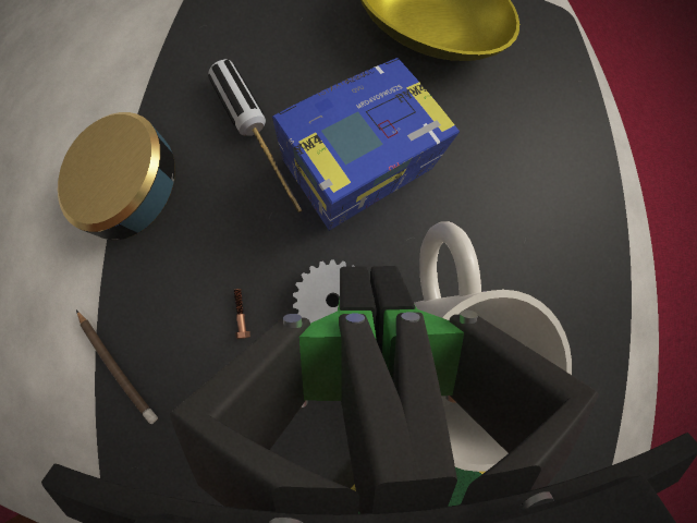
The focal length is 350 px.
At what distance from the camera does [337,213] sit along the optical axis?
0.620 feet

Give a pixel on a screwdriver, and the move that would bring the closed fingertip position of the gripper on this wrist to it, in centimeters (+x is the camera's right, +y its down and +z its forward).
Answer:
[243, 110], offset (-7.5, -11.0, 8.0)

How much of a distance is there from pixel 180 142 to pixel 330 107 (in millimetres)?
121

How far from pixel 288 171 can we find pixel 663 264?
1.53 meters

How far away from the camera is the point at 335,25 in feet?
0.81

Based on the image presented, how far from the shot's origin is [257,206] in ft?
0.72

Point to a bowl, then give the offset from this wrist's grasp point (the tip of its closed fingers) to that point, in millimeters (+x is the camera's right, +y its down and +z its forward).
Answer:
[448,26], offset (81, -216, 124)

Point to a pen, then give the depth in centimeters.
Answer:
(117,371), 19.0 centimeters

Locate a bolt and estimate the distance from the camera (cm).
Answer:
(240, 316), 20.3 cm

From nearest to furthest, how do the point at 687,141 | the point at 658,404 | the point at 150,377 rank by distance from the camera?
1. the point at 150,377
2. the point at 658,404
3. the point at 687,141

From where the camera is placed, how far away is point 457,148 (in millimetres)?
237

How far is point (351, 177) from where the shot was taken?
0.553ft

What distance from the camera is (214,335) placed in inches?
8.11

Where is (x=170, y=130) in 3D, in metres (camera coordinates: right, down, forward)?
(-0.130, -0.096, 0.223)

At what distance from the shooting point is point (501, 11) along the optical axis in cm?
23.6

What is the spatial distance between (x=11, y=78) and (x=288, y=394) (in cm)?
45.0

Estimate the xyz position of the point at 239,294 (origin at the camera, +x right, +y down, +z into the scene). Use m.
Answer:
(-0.066, 0.020, 0.206)

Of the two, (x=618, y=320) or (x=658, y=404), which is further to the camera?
(x=658, y=404)

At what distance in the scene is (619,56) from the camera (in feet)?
3.86

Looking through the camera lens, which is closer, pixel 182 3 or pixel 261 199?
pixel 261 199

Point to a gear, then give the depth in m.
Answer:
(318,290), 0.200 m

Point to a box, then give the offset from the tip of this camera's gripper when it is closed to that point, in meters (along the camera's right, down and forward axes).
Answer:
(362, 140), offset (0.000, -0.074, 0.044)

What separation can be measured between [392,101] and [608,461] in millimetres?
328
